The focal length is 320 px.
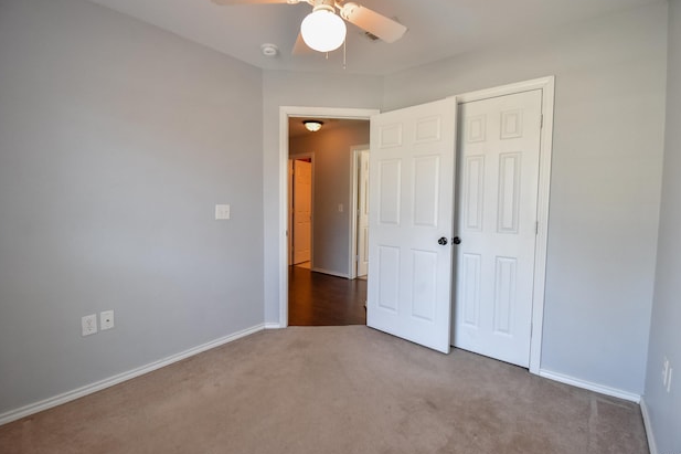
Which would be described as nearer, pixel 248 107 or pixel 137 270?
pixel 137 270

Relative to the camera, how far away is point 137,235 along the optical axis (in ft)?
7.27

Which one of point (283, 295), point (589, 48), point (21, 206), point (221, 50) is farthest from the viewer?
point (283, 295)

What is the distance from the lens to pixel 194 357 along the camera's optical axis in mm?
2527

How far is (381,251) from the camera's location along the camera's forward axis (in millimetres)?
3023

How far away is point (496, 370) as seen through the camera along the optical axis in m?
2.35

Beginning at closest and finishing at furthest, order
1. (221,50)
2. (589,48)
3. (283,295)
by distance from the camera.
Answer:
(589,48) → (221,50) → (283,295)

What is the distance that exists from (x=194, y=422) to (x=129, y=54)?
2.31 m

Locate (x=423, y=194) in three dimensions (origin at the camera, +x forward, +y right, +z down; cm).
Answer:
(269, 69, -27)

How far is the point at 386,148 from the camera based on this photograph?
2916mm

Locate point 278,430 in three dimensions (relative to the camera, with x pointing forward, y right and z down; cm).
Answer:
(171, -33, 107)

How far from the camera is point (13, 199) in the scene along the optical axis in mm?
1723

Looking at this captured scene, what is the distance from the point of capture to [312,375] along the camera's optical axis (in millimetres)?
2263

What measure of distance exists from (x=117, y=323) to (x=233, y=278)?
0.90 m

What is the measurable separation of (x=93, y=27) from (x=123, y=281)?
1594mm

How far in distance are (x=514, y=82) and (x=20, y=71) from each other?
3054 millimetres

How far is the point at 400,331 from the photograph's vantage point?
9.50 feet

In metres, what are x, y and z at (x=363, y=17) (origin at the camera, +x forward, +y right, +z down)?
(1.52, 0.11, -0.99)

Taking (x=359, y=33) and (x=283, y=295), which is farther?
(x=283, y=295)

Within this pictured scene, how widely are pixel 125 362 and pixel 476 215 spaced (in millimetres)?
2751

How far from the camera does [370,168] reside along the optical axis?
3.07 m

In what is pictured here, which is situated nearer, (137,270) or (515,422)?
(515,422)

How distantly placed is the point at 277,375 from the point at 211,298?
89cm
